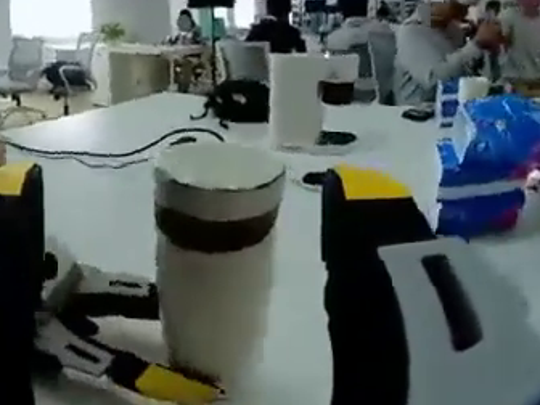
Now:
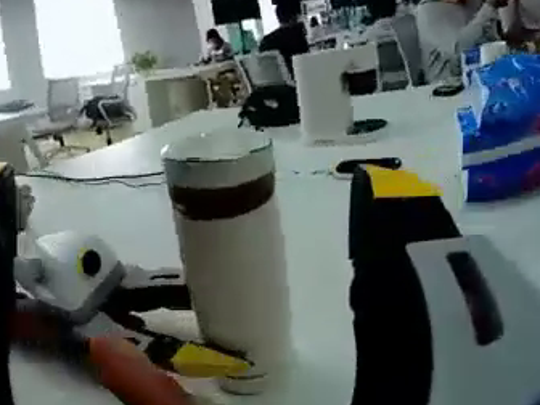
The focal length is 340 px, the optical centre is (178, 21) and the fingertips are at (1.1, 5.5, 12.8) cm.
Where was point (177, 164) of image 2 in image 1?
[169, 185]
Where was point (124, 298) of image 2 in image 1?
[79, 304]
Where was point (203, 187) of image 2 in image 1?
[196, 215]
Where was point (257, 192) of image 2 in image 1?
[255, 230]
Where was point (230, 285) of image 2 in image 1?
[210, 315]
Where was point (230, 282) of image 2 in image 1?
[211, 312]
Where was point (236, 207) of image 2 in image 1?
[230, 243]
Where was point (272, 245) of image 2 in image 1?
[260, 278]
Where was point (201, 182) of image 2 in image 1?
[194, 209]
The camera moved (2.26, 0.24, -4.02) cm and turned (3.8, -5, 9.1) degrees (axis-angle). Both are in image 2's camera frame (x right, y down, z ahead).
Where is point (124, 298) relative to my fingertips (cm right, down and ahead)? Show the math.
Same point in image 1: (79, 304)
Lens distortion: too large to triangulate
Depth by eye ≈ 21.6 cm
Right of the camera ≈ -4.6 cm
Down from the camera ≈ 23.7 cm
Offset = (right, down, depth) - fingertips = (-4.6, 23.7, 21.6) - (1.1, 5.5, 12.8) = (-5.7, 18.2, 8.8) cm
Would closing now pinch that exact spot? no
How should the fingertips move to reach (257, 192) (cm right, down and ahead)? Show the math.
Same point in image 1: (255, 230)
Lens distortion: too large to triangulate
Depth by eye ≈ 15.4 cm
Right of the camera ≈ 4.0 cm
Down from the camera ≈ 8.7 cm
Offset = (right, down, depth) - fingertips = (4.0, 8.7, 15.4) - (1.1, 5.5, 12.8) = (2.9, 3.2, 2.6) cm
Would closing now pinch that exact spot? no
